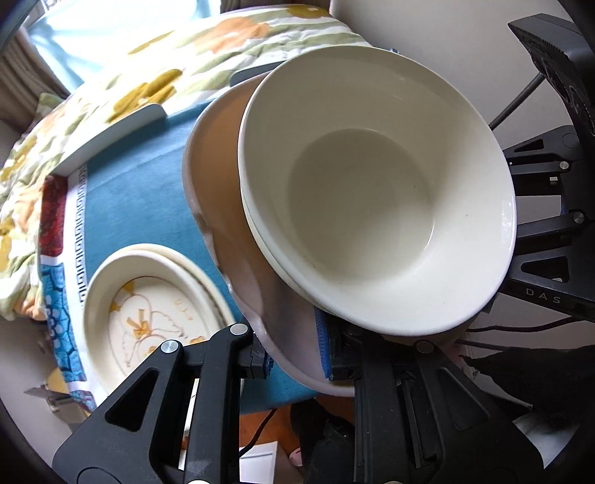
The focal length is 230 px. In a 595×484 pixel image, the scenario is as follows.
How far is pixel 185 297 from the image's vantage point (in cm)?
19.5

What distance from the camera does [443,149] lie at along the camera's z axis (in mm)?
106

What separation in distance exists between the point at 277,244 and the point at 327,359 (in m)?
0.046

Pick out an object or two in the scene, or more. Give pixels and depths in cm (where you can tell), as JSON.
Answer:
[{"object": "stacked plates", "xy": [149, 309], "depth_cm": 19.1}, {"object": "handled dish", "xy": [219, 175]}, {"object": "bed", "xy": [112, 85]}, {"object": "tabletop", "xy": [141, 201], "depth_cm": 24.7}]

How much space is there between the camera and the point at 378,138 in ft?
0.407

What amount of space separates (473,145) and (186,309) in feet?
0.833

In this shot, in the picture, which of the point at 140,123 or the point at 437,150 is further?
the point at 140,123

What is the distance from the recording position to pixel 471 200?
0.092 meters

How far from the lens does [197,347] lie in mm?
73

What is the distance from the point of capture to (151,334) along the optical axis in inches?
7.21

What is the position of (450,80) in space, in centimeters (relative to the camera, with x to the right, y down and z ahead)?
(47.0, -45.7, 48.4)

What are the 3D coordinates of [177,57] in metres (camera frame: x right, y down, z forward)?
(-0.449, -0.630, 0.582)

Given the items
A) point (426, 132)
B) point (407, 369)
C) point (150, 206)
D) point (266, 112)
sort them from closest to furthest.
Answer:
point (407, 369) → point (266, 112) → point (426, 132) → point (150, 206)

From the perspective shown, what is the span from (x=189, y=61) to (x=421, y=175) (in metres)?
0.846

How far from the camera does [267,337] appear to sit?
7.5 cm

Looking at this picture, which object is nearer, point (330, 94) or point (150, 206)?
point (330, 94)

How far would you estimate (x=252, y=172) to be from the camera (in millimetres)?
67

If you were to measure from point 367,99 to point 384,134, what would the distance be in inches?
0.98
